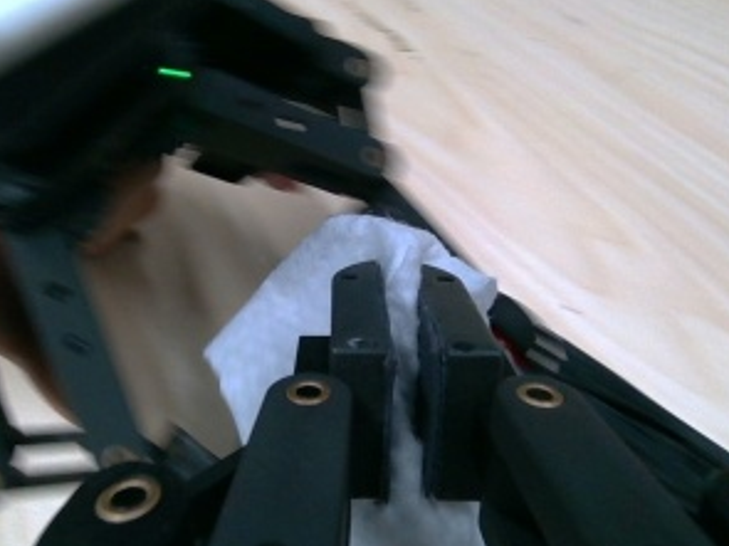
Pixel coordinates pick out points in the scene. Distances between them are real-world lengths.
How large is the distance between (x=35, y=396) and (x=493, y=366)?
0.138m

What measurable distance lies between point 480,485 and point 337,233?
0.169ft

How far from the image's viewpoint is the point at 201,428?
0.147m

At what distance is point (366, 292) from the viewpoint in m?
0.095

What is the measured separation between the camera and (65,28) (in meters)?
0.069

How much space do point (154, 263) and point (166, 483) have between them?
0.131 meters

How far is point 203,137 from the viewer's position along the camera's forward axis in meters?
0.095

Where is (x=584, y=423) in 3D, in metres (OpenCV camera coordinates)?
(0.029, 0.020, 0.073)

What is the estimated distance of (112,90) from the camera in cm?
8.2

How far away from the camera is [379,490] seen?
0.088m

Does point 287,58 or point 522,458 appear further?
point 287,58

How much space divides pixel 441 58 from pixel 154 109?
0.192 m

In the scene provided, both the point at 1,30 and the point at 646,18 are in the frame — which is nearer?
the point at 1,30

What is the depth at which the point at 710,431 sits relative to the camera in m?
0.145

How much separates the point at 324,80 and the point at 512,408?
0.236ft

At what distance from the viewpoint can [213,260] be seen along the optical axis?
0.183 meters

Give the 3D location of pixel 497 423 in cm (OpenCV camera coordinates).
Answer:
(1.9, 2.1, 7.8)

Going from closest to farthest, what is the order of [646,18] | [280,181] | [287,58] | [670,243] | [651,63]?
[287,58] < [280,181] < [670,243] < [651,63] < [646,18]

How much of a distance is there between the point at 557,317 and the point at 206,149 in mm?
117

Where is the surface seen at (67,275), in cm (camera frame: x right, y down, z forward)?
(-4.5, 0.0, 7.9)

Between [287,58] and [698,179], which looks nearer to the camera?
[287,58]

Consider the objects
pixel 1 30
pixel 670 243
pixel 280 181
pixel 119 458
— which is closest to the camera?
pixel 1 30

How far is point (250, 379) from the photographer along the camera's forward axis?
0.103 metres
